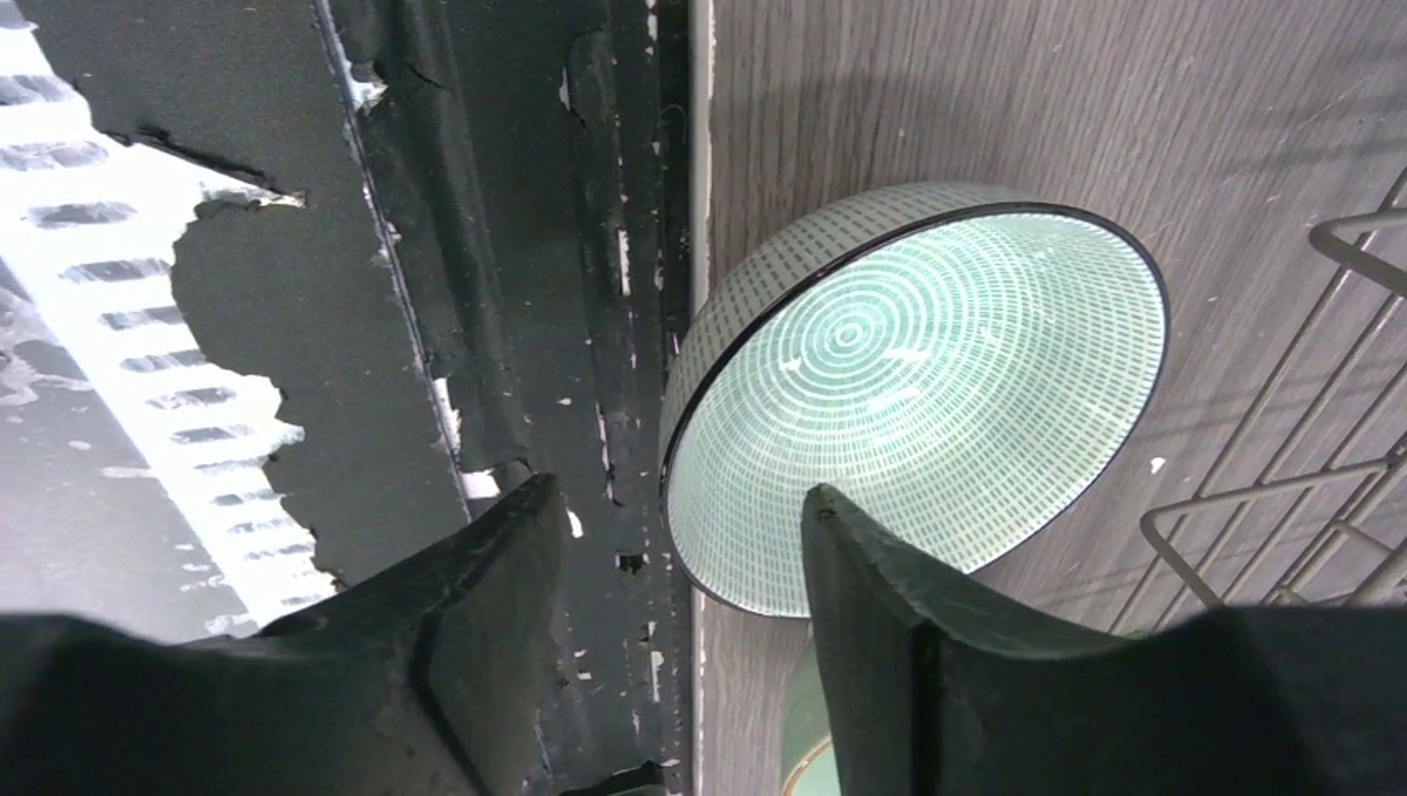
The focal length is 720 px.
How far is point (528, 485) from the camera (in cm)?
13.6
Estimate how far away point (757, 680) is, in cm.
31.7
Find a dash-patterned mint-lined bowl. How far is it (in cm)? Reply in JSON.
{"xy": [921, 360], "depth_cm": 17.3}
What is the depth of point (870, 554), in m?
0.10
